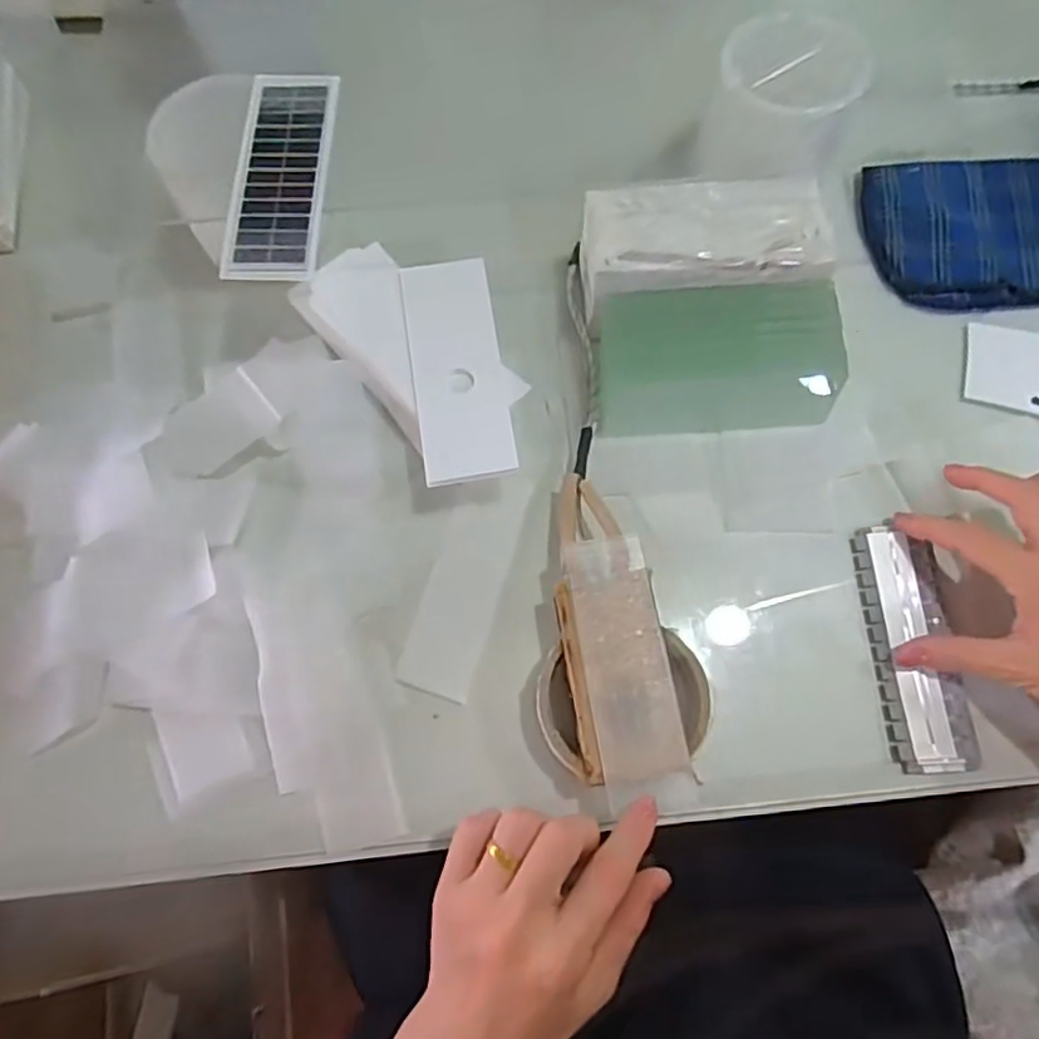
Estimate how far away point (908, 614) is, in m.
0.39
